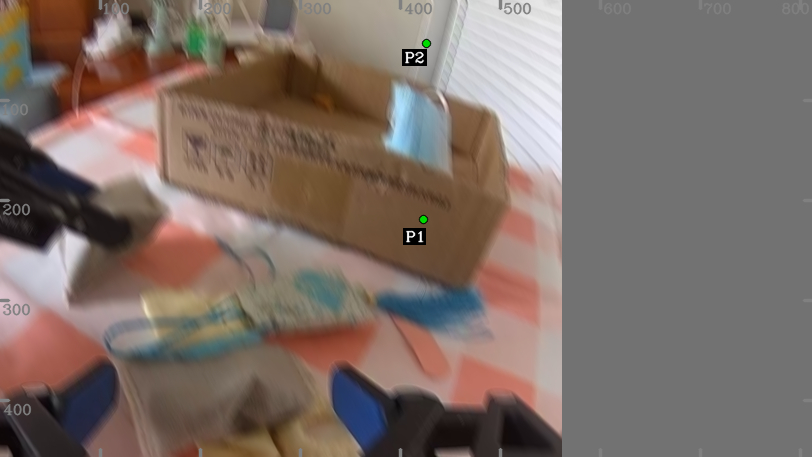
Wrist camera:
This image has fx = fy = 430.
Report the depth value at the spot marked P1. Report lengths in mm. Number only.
262
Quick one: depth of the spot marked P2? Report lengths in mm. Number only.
990
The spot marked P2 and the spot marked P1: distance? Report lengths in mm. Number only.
916
